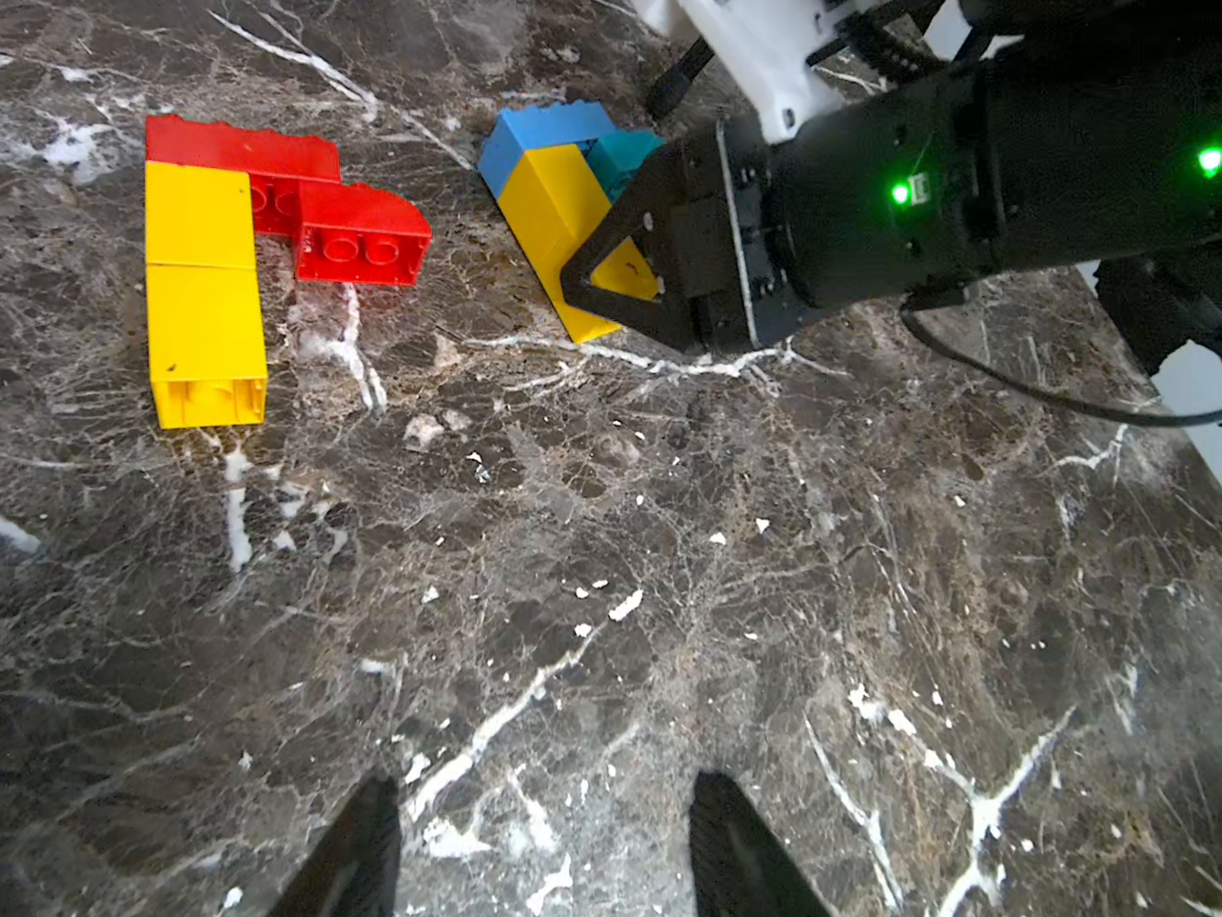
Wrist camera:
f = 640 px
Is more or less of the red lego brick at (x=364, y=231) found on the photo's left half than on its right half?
more
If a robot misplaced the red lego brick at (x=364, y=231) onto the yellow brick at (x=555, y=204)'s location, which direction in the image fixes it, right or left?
left
